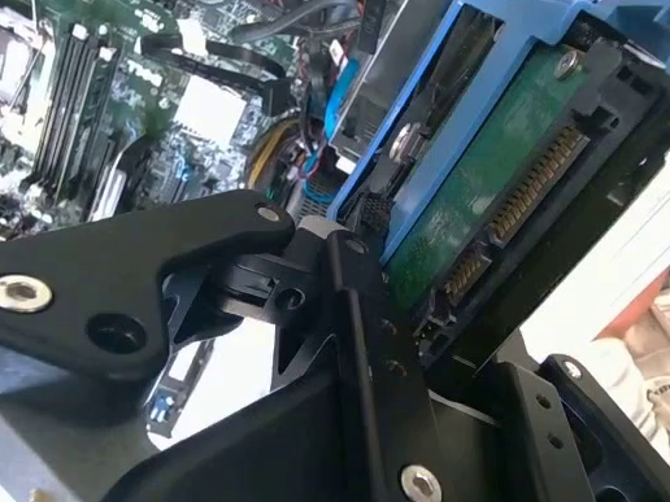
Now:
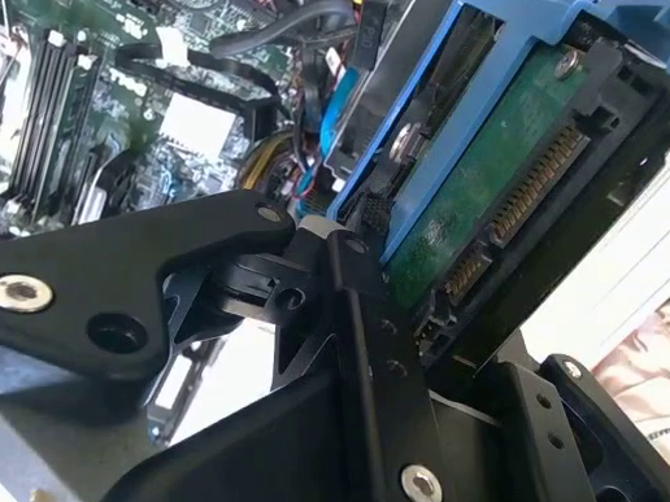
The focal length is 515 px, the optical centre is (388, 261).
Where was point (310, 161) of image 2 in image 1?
[315, 146]
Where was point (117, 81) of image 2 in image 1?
[134, 72]
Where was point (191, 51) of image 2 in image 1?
[209, 41]
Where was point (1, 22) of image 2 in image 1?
[30, 17]
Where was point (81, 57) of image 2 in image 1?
[102, 49]
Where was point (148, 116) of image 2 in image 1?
[163, 104]
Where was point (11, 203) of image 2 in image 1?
[33, 186]
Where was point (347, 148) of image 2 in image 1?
[349, 133]
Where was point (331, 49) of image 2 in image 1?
[335, 42]
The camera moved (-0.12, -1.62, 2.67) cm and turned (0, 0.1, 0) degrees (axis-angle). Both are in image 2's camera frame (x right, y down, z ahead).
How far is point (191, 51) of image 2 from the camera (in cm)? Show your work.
In image 1: (209, 41)
Lens distortion: small
Corrected for the turn = (209, 41) rotated by (0, -0.1, 0) degrees = (208, 41)
Parallax in x = 208 - 191 = 17 px
Pixels from centre = 208 - 388 = -180 px
Depth = (focal length × move right - pixels from centre × move ahead) / parallax = (515 × (-0.12) - (-180) × 2.67) / 17 = (-61.8 - (-480.6)) / 17 = 418.8 / 17 = 24.6 cm
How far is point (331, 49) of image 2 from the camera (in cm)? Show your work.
In image 1: (335, 42)
Lens distortion: small
Corrected for the turn = (335, 42) rotated by (0, -0.1, 0) degrees = (334, 42)
Parallax in y = 42 - 49 = -7 px, too small to triangulate
Depth by eye ≈ 31.4 cm
